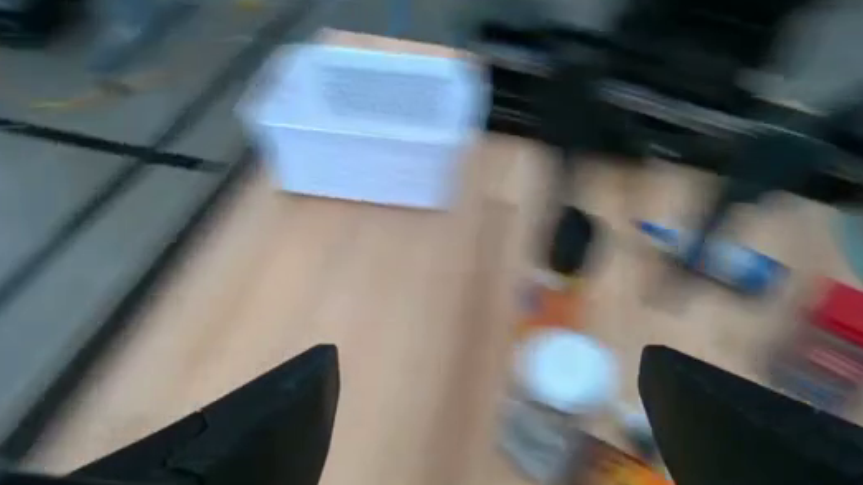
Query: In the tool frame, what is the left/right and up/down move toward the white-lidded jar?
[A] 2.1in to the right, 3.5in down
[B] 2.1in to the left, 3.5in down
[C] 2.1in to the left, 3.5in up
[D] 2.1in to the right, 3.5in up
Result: [A] 2.1in to the right, 3.5in down
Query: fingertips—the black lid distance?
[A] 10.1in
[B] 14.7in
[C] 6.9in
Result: [A] 10.1in
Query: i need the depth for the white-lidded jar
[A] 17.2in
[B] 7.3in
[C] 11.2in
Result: [C] 11.2in
